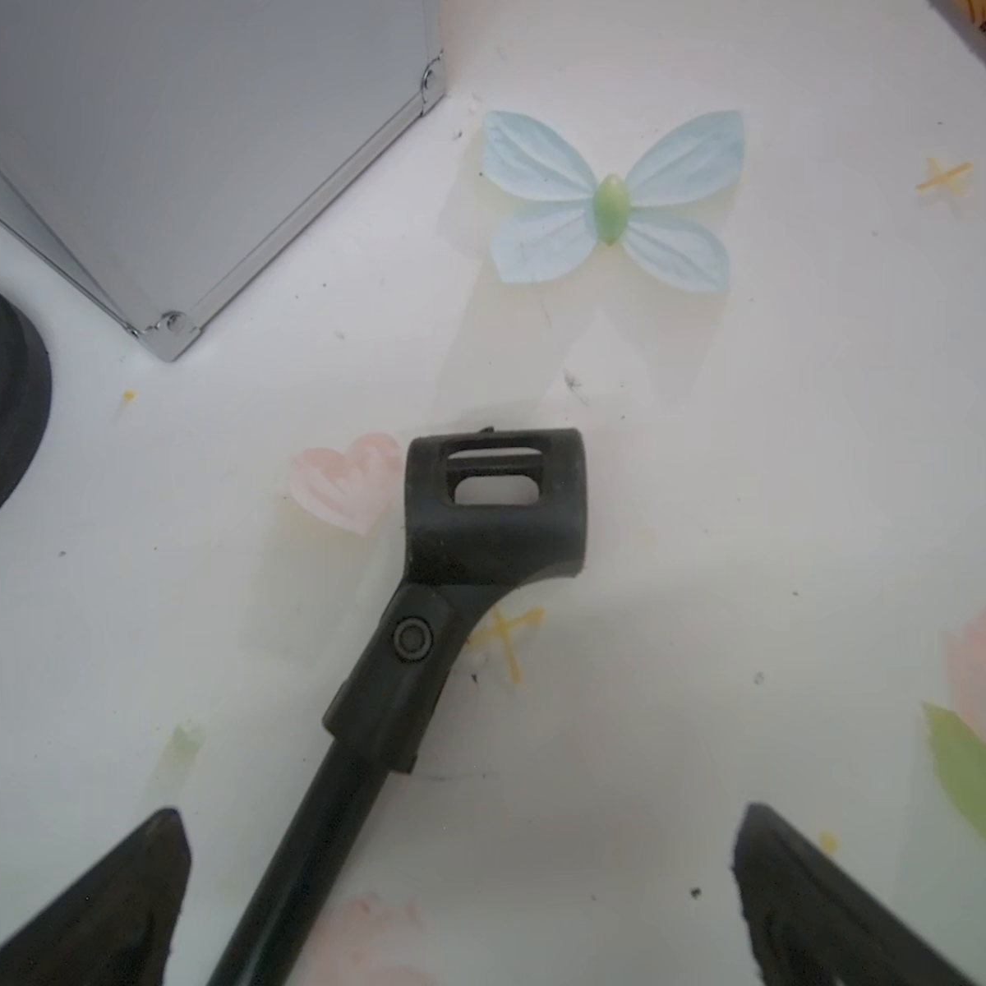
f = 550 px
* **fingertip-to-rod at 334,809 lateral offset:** left: 0.030 m
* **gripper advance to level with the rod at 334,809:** 0.024 m
